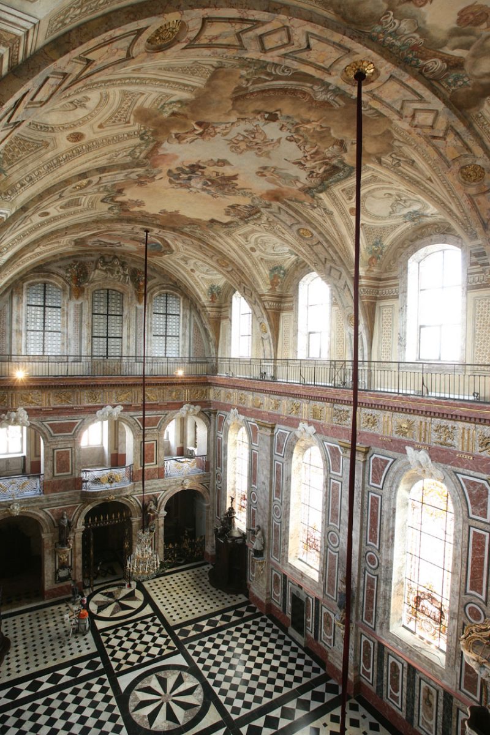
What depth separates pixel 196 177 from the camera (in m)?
10.6

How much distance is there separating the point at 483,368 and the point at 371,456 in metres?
3.34

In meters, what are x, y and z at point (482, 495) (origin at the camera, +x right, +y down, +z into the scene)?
(4.50, 2.43, 8.86)

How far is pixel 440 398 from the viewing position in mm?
9445

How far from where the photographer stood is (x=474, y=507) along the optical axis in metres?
8.98

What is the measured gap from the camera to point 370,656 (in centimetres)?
1132

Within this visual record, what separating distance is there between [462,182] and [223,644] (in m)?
13.5

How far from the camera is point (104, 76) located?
572cm

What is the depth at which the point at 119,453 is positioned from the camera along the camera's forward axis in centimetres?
2080

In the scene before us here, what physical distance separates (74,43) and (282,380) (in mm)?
12400

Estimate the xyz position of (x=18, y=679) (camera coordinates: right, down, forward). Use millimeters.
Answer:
(-5995, 8236, 12352)

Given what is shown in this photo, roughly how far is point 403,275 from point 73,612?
13.9 metres

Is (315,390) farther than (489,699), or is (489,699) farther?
(315,390)

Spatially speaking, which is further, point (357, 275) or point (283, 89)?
point (283, 89)

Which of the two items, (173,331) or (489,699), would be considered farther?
(173,331)

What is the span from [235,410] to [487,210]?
11.4 meters

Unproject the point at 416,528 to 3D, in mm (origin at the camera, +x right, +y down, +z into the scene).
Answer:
(3928, 3696, 10727)

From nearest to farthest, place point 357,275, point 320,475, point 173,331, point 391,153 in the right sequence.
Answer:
point 357,275, point 391,153, point 320,475, point 173,331

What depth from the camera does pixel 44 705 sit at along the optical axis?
37.5 ft

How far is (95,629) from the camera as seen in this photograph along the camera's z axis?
1459 cm

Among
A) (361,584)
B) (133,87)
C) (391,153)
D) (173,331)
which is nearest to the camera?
(133,87)

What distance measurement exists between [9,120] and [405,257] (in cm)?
937

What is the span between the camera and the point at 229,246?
1514cm
